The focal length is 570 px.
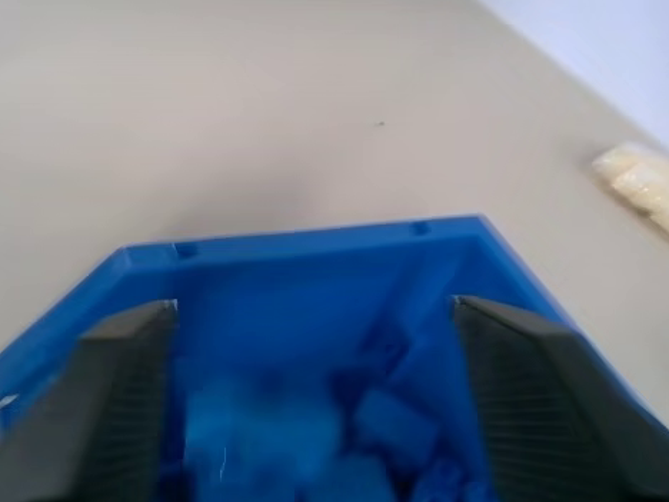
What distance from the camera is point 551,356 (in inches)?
2.89

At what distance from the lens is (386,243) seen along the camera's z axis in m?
0.192

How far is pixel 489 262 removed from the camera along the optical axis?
0.210m

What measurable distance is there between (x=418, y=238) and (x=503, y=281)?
35mm

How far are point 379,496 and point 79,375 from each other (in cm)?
14.8

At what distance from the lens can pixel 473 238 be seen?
212mm

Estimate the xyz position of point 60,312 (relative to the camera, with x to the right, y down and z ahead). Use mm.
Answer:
(-70, 16, 139)

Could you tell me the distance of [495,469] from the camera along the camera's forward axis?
0.281 ft

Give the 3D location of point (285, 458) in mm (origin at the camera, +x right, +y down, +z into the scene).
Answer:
(-17, 70, 187)

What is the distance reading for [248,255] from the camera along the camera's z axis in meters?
0.164

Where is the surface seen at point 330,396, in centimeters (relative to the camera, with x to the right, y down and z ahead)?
(-0.2, 5.6, 21.6)

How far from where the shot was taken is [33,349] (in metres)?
0.133

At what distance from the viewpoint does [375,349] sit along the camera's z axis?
24.0 cm

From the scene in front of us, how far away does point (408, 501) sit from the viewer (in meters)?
0.194

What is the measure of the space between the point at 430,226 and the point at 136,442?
5.92 inches

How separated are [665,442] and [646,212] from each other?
475mm

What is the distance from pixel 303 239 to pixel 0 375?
9.3 cm
